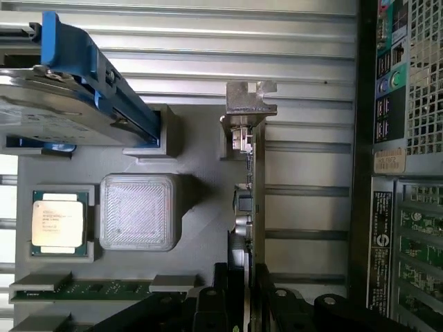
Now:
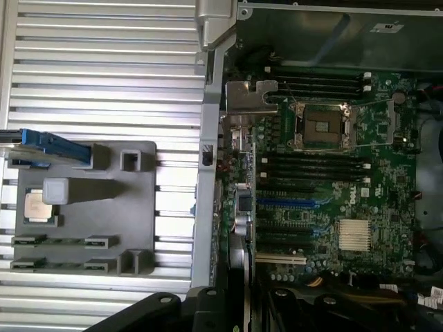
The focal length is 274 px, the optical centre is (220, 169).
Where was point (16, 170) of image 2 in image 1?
[15, 158]
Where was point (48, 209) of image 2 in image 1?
[76, 229]
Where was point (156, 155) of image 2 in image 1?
[267, 131]
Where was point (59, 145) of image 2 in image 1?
[123, 95]
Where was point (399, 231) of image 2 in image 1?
out of view
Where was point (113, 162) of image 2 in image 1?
[192, 144]
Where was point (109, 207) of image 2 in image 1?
[185, 224]
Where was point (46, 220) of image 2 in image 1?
[72, 251]
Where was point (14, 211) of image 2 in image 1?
[12, 234]
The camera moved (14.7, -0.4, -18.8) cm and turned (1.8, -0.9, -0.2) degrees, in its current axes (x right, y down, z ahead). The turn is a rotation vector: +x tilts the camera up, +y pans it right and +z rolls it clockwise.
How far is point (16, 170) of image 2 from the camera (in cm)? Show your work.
Same point in image 1: (15, 158)
Lens distortion: small
With the camera's turn undone = (15, 158) rotated by (-1.8, 0.9, 0.2) degrees = (22, 166)
Parallax in x = 22 - 16 = 6 px, too small to triangulate
Estimated depth: about 43.6 cm
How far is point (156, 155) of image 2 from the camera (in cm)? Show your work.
Same point in image 1: (267, 131)
Lens distortion: small
With the camera's turn undone = (267, 131) rotated by (-1.8, 0.9, 0.2) degrees = (271, 140)
Parallax in x = 271 - 156 = 115 px
Pixels from centre = 271 - 220 = 51 px
Depth = (focal length * move right - pixels from centre * move ahead) / parallax = (274 * 14.7 - 51 * (-18.8)) / 115 = (4027.8 - (-958.8)) / 115 = 4986.6 / 115 = 43.4 cm
